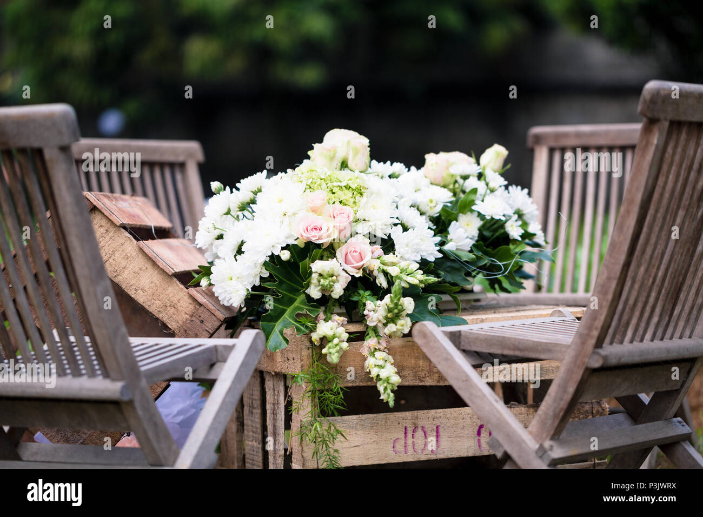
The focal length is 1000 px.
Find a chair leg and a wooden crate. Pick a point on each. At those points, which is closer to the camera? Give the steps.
Chair leg: pixel (477, 395), depth ≈ 137.3 cm
Wooden crate: pixel (379, 427), depth ≈ 151.9 cm
Comparison: 137.3 < 151.9
Closer to the camera: chair leg
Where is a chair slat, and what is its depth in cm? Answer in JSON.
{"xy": [61, 264], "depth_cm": 121.9}
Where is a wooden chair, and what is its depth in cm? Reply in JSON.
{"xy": [574, 208], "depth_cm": 219.3}
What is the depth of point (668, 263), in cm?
132.6
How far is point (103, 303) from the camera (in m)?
1.207
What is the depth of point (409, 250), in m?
1.545
